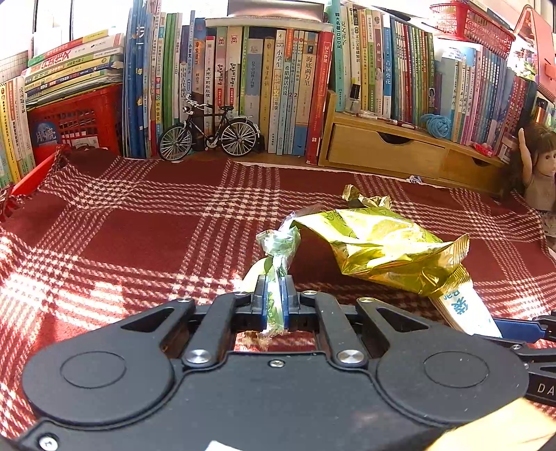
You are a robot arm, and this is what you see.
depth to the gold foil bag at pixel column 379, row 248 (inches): 7.2
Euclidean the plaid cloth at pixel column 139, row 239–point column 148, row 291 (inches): 2.8
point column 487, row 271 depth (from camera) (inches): 10.0
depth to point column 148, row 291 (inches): 7.8
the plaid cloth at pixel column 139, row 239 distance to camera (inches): 9.7
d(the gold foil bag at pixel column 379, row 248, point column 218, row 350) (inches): 6.0
